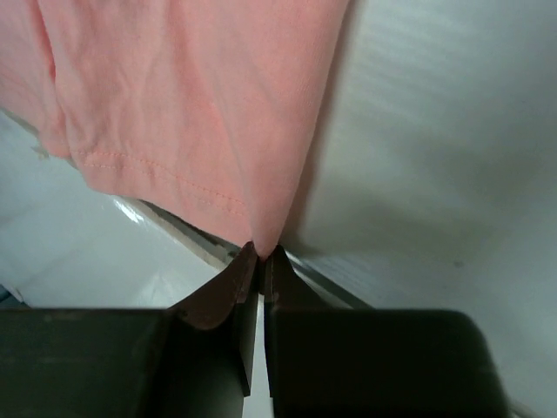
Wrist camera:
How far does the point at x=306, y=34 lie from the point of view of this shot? Around 92 millimetres
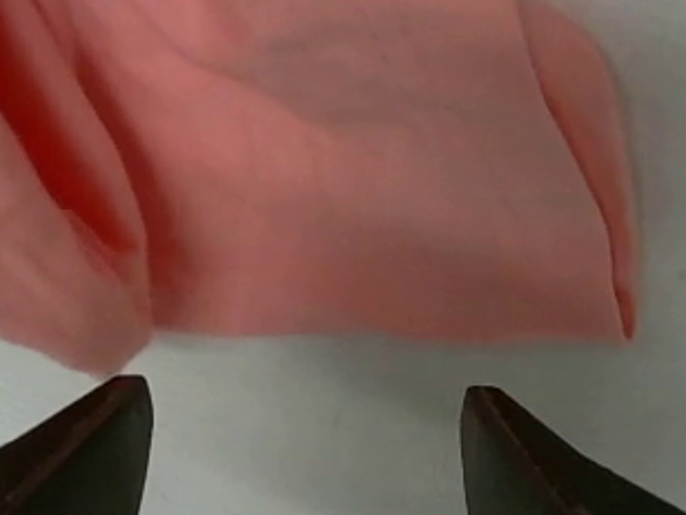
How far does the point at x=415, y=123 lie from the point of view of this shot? Around 186 millimetres
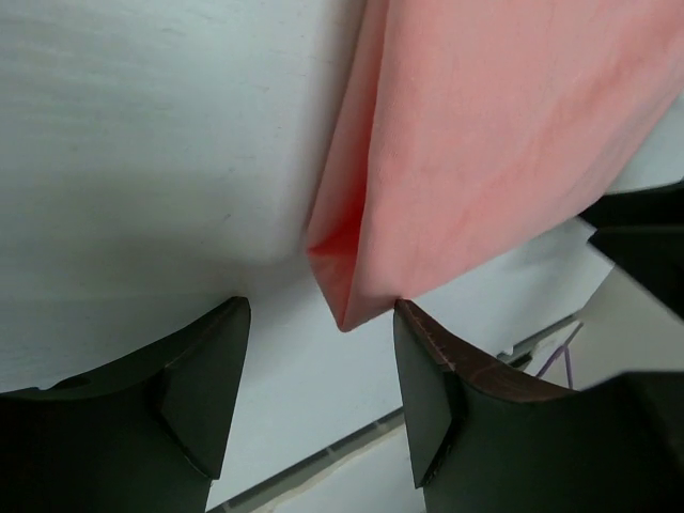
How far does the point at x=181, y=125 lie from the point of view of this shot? Around 97 millimetres
